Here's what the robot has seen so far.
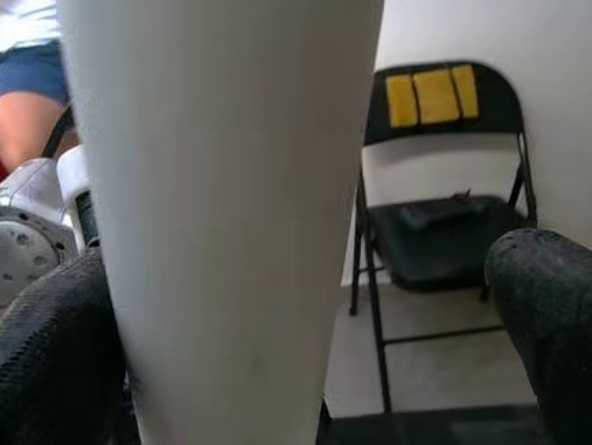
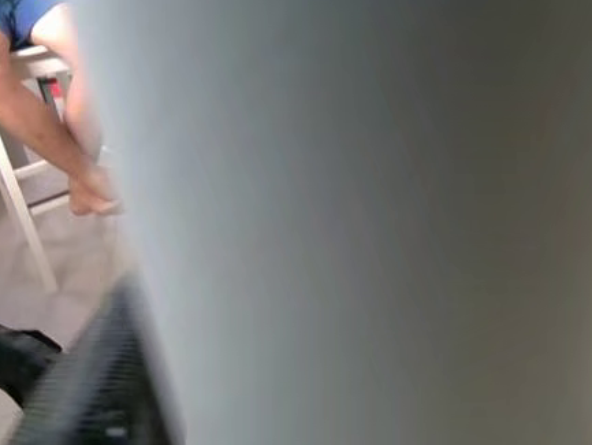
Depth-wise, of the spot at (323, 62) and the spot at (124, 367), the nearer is the spot at (323, 62).
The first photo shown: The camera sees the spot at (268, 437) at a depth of 3.4 in.
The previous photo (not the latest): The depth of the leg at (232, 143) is 2.3 in.
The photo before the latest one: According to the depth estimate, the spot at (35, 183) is 9.2 in from the camera.
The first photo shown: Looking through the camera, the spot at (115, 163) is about 2.4 in away.
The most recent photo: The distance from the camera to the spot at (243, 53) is 1.8 in.
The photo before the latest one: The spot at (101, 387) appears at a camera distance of 2.9 in.
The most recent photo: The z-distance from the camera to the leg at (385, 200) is 1.9 in.
